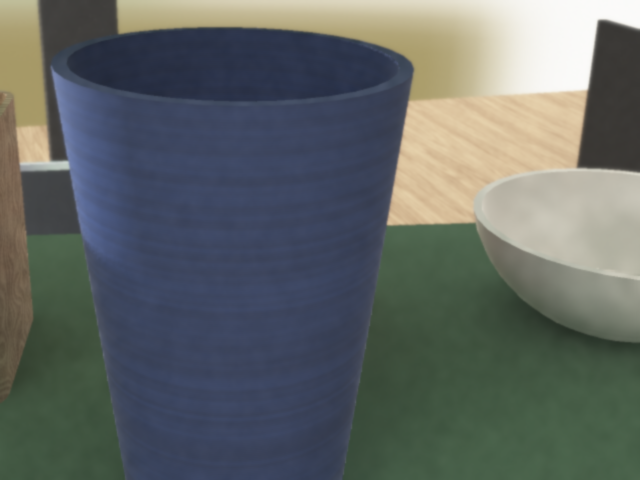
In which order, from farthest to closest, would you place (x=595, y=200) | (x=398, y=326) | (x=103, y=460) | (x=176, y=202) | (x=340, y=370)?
1. (x=595, y=200)
2. (x=398, y=326)
3. (x=103, y=460)
4. (x=340, y=370)
5. (x=176, y=202)

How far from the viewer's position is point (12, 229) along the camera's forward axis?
0.291 metres

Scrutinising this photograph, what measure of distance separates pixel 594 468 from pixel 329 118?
136 millimetres

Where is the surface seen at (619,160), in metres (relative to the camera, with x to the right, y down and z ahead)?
(1.237, -0.328, 4.038)

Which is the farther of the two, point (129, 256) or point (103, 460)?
point (103, 460)

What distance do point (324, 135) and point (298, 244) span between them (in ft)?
0.072

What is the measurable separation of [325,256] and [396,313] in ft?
0.499

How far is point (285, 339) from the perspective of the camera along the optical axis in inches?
7.66

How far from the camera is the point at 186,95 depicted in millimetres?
235

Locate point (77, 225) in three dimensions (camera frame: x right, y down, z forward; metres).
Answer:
(-0.295, -0.018, 1.191)

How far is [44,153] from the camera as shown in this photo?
189.90 inches

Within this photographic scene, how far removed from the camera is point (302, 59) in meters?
0.233

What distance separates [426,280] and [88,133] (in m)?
0.203

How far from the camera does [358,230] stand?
194 millimetres

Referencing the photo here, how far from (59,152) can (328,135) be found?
298.2cm

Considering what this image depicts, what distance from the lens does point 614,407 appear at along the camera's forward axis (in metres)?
0.286

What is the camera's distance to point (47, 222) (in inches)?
46.54

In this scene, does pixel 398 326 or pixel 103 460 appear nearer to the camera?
pixel 103 460

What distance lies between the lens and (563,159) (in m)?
5.016

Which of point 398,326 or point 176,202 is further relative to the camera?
point 398,326

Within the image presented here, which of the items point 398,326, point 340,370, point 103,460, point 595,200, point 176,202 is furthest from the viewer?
point 595,200

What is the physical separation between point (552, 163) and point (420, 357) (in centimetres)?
479.5

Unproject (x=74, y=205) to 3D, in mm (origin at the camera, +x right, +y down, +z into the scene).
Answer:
(-297, -42, 1185)
